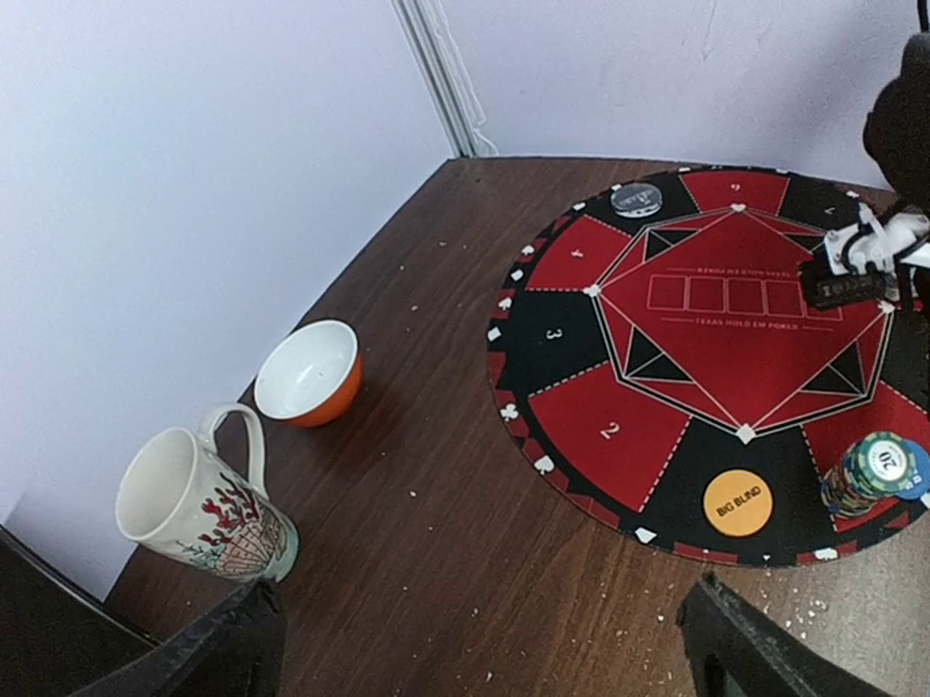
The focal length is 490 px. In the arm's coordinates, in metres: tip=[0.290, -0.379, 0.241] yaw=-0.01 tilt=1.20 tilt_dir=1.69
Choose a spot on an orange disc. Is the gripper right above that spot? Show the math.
Orange disc: pixel (737, 497)
Going straight down, the gripper lands at: (600, 685)
Gap right in the picture: about 0.109 m
Gap up in the picture: about 0.111 m
Picture right, in the arm's axes = (cos(yaw), sin(yaw)) = (cos(-0.01), sin(-0.01)) = (1.000, -0.010)
Picture up, in the arm's axes = (-sin(yaw), cos(yaw)) = (0.010, 1.000)
Move = gap right * picture right + gap up * picture up = 0.109 * (1.000, -0.010) + 0.111 * (0.010, 1.000) = (0.110, 0.110) m
Goal = tip + move = (0.290, -0.379) + (0.110, 0.110) = (0.400, -0.269) m
Length of the move = sqrt(0.110^2 + 0.110^2) = 0.156 m
Lined up (within 0.02 m)? 0.156 >= 0.02, so no
